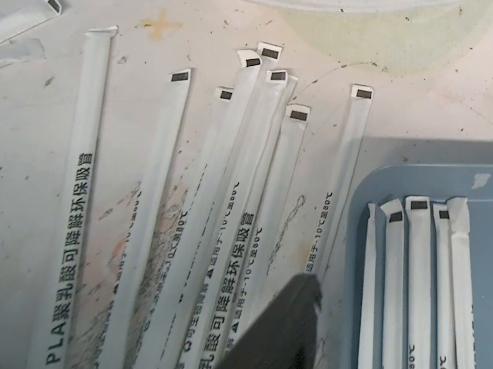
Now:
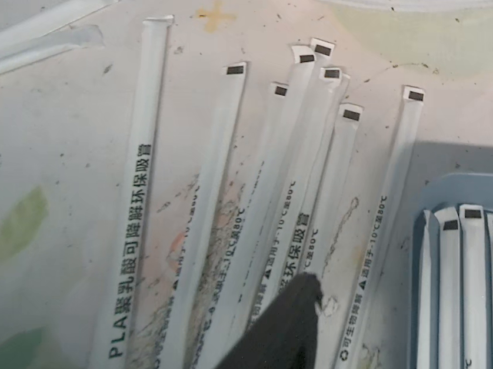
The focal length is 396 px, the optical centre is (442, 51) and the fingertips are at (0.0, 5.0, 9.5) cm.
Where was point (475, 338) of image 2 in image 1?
[419, 324]
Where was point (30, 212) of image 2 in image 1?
out of view
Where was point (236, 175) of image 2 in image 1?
[181, 179]
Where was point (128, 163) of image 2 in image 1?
[69, 173]
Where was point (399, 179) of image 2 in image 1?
[345, 175]
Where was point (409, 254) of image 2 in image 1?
[352, 247]
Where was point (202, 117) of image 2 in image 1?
[145, 124]
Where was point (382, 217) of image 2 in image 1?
[328, 213]
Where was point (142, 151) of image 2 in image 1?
[82, 161]
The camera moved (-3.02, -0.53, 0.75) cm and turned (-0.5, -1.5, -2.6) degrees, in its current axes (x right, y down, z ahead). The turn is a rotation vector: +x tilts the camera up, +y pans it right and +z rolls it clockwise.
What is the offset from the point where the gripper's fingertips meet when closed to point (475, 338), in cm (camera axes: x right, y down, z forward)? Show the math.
Same point in image 1: (419, 324)
Lens distortion: small
Without the rotation = (419, 324) rotated by (0.5, 1.5, 2.6) degrees = (417, 317)
Parallax in x = 417 − 475 = -58 px
Pixels from centre = 417 − 442 = -25 px
Depth = (focal length × move right − pixels from centre × move ahead) ÷ parallax = (396 × (-3.02) − (-25) × 0.75) ÷ (-58) = (-1195.92 − (-18.75)) ÷ (-58) = -1177.17 ÷ (-58) = 20.3 cm
Right of the camera ≈ 1.7 cm
Down from the camera ≈ 13.7 cm
Offset = (right, down, depth) − fingertips = (1.7, 13.7, 20.3) − (0.0, 5.0, 9.5) = (1.7, 8.7, 10.8) cm
Between the fingers? no
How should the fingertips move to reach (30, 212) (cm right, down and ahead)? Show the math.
Same point in image 1: out of view, so can't triangulate
Estimated depth ≈ 19.0 cm
Right of the camera ≈ -19.9 cm
Down from the camera ≈ 7.2 cm
Offset = (right, down, depth) − fingertips = (-19.9, 7.2, 19.0) − (0.0, 5.0, 9.5) = (-19.9, 2.2, 9.5) cm
Between the fingers? no
